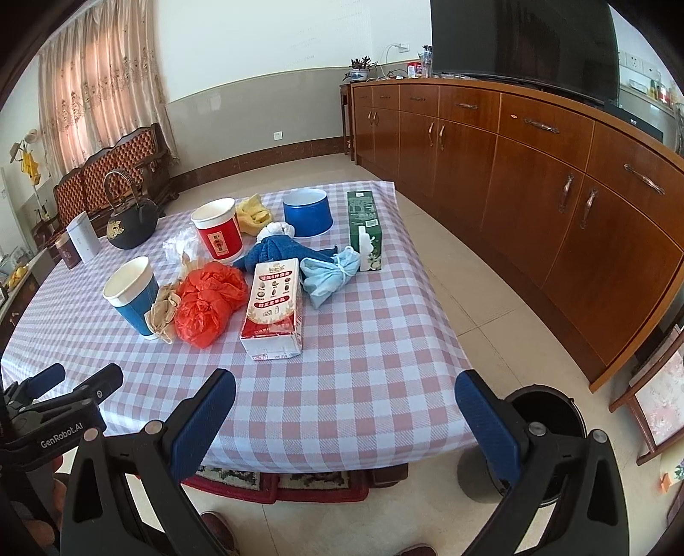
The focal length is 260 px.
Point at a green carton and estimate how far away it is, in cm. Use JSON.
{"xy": [364, 223], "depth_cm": 30.8}
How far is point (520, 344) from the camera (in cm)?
72.8
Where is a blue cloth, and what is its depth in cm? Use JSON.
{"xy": [326, 279], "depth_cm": 27.3}
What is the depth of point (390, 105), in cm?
129.4
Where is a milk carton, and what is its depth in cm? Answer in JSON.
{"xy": [272, 329], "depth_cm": 22.3}
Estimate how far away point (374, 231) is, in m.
0.29
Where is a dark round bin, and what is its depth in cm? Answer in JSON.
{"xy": [547, 406], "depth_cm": 38.3}
